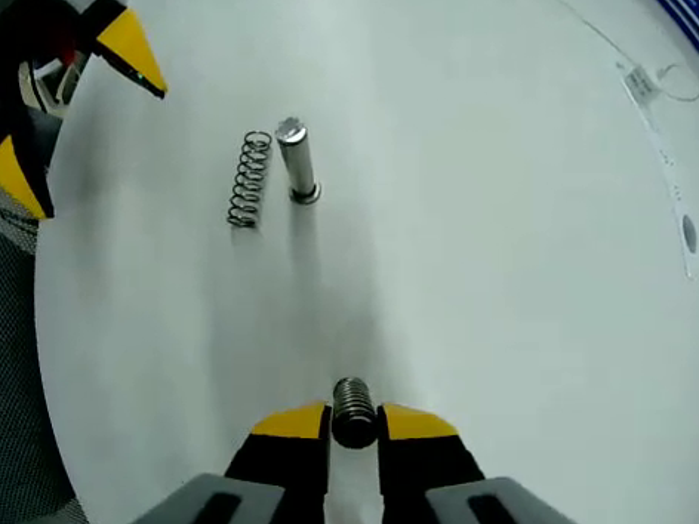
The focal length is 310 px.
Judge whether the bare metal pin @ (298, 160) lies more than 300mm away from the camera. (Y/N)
N.
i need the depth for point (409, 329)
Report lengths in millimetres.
Approx. 152mm.
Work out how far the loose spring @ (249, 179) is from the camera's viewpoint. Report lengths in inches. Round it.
Approx. 6in.
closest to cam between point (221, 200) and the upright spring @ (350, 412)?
The upright spring @ (350, 412).
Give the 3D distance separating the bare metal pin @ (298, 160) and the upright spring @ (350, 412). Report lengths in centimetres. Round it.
Approx. 10cm.
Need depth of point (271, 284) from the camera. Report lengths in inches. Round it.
Approx. 6in.
